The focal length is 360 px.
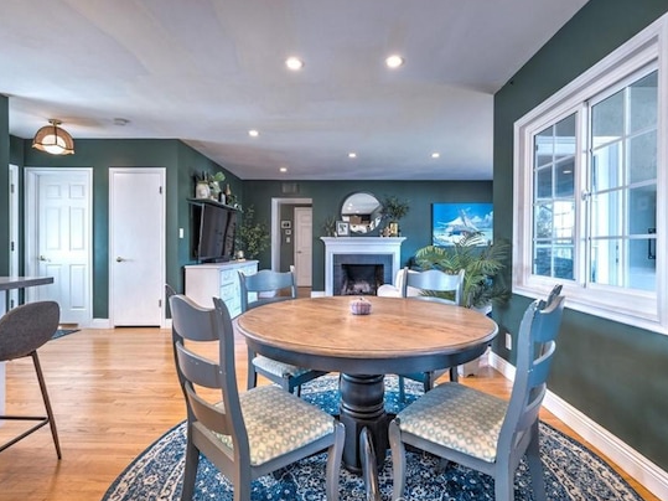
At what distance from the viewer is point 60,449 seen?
1.85 meters

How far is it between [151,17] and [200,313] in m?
1.94

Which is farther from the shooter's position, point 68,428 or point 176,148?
point 176,148

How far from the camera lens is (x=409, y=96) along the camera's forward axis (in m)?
3.19

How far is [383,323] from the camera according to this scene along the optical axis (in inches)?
60.9

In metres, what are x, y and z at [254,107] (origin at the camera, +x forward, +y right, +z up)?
(3.45, -0.76, 1.38)

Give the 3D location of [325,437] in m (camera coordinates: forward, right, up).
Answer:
(1.21, -0.03, -0.63)

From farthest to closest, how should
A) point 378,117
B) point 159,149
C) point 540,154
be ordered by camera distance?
point 159,149 > point 378,117 > point 540,154

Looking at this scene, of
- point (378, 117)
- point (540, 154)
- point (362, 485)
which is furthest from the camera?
point (378, 117)

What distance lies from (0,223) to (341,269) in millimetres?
5055

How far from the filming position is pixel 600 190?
2.06 meters

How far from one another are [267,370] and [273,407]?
58cm

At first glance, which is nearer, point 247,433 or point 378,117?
point 247,433

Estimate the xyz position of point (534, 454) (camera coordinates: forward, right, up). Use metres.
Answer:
(1.31, 0.74, -0.75)

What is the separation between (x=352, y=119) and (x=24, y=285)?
3098 mm

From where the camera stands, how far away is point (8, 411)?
2308 millimetres

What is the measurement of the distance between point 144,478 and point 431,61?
3004mm

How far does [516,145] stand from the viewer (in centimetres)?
282

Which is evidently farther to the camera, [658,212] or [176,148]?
[176,148]

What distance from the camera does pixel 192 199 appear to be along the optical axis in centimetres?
494

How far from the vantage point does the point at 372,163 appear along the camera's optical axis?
591 cm

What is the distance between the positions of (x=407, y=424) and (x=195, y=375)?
75cm

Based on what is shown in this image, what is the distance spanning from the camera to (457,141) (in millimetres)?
4673
